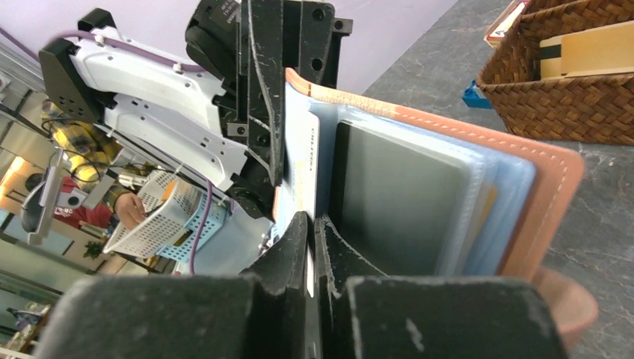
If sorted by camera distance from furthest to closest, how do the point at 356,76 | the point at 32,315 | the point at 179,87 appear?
the point at 32,315 > the point at 356,76 > the point at 179,87

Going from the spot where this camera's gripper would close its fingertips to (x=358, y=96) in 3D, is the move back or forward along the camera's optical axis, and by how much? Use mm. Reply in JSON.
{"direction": "back", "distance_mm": 23}

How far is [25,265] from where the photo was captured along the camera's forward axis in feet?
12.229

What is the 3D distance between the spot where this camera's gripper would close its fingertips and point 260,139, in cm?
9.6

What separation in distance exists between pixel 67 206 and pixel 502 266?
3.196 feet

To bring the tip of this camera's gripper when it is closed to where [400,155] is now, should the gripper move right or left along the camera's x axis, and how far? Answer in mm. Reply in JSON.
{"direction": "right", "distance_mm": 29}

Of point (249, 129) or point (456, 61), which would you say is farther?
point (456, 61)

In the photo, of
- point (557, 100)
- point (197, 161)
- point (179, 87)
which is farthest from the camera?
point (197, 161)

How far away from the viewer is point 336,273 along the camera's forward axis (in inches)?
3.08

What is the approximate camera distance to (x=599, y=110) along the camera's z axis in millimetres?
248

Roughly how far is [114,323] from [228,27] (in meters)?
0.290

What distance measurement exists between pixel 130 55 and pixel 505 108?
0.403 m

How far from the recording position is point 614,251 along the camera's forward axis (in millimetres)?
229

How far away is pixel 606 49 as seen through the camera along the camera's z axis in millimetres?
285

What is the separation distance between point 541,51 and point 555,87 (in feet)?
0.351

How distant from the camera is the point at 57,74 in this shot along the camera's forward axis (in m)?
0.369

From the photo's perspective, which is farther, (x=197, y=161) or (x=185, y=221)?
(x=185, y=221)

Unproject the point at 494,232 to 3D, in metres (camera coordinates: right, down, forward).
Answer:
(0.054, 0.016, 0.096)

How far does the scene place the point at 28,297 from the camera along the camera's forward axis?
3.655 m

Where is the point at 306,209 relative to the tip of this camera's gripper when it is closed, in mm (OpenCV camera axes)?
(-2, -4, -3)

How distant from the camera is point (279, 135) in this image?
17.5 cm

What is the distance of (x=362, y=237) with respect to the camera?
12.8 cm

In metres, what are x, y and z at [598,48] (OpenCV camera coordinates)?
(0.256, -0.119, 0.290)

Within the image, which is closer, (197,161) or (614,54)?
(614,54)

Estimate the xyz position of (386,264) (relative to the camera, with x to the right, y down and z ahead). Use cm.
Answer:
(2.6, 3.1, 11.9)

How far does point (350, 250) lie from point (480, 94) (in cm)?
37.7

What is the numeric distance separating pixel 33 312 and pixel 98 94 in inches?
179.96
